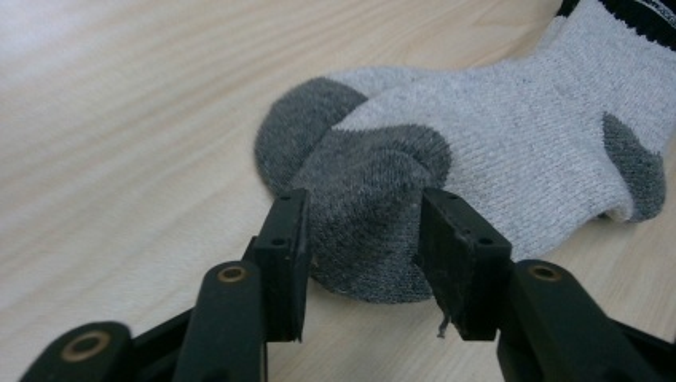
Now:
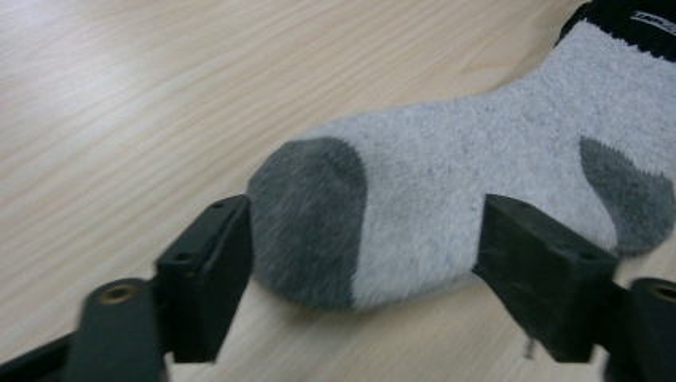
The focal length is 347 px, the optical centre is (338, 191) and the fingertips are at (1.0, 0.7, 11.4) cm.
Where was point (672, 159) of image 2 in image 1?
[666, 140]
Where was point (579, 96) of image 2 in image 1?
[598, 71]
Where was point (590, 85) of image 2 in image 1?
[605, 61]
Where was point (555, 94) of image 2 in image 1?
[578, 68]
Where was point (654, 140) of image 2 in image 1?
[656, 120]
